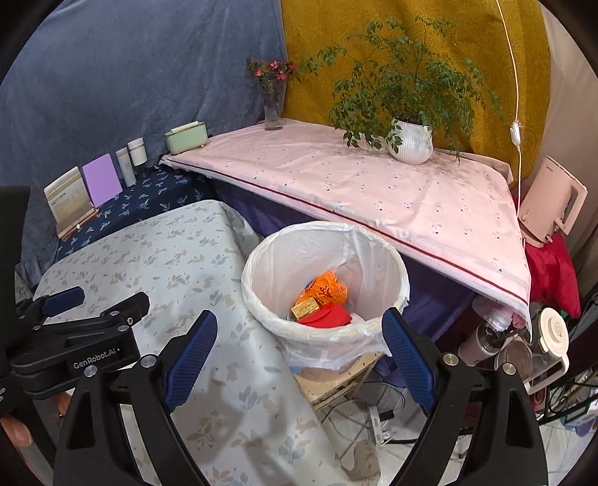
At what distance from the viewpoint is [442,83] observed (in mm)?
495

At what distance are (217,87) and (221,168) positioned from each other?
697 mm

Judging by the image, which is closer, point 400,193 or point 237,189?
point 400,193

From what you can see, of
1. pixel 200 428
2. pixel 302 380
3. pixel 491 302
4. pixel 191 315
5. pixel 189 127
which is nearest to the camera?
pixel 200 428

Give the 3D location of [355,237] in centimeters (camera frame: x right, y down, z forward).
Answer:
(10.2, -2.6, 42.5)

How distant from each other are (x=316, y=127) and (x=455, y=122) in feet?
2.499

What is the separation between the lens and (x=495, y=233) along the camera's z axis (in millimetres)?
362

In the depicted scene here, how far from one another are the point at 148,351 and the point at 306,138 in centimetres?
91.7

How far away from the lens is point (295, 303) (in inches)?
20.09

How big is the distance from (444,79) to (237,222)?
2.426 feet

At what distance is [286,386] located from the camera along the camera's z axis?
224 mm

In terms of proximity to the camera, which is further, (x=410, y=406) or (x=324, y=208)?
(x=410, y=406)

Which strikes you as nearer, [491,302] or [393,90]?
[491,302]

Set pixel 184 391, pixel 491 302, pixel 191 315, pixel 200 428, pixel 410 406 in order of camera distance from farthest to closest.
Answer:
pixel 410 406 > pixel 491 302 > pixel 191 315 > pixel 200 428 > pixel 184 391

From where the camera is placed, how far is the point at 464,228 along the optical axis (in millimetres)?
376

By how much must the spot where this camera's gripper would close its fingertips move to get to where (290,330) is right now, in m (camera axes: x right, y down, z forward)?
(-0.013, 0.057, 0.133)

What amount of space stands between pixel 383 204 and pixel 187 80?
1094 millimetres

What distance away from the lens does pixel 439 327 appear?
0.555m

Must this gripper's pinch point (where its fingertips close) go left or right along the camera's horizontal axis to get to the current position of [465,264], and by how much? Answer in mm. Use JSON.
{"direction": "right", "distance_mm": 265}

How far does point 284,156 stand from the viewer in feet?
2.310

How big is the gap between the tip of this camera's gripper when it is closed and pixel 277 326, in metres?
0.149

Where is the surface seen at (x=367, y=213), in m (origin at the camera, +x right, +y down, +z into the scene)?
(0.123, -0.070, 0.411)

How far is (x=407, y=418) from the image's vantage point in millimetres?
687

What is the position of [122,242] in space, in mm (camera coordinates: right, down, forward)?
(-445, -22, 450)

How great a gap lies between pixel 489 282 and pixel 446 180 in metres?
0.400

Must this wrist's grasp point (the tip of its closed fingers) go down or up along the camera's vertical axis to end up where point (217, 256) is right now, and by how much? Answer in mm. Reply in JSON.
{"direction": "up", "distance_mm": 27}

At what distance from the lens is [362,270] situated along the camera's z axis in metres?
0.445
